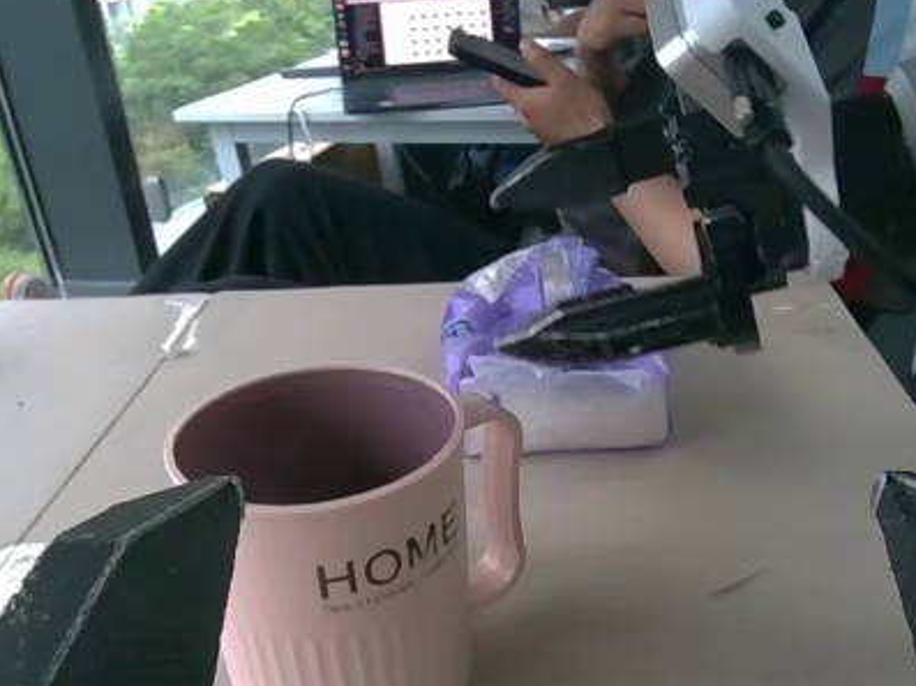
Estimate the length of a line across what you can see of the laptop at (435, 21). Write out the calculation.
Real size ≈ 20.8 cm
Opposite edges: (338, 27), (517, 16)
Size in the image = sqrt((517 - 338)^2 + (27 - 16)^2) = 179 px
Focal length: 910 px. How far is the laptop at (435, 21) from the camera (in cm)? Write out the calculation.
Depth = focal length * real size / size in the image = 910 * 20.8 / 179 = 105.7 cm
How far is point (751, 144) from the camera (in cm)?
26.9
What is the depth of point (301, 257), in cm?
86.4
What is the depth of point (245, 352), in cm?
54.1
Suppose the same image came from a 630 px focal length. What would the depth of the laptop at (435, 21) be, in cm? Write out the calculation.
Depth = focal length * real size / size in the image = 630 * 20.8 / 179 = 73.2 cm
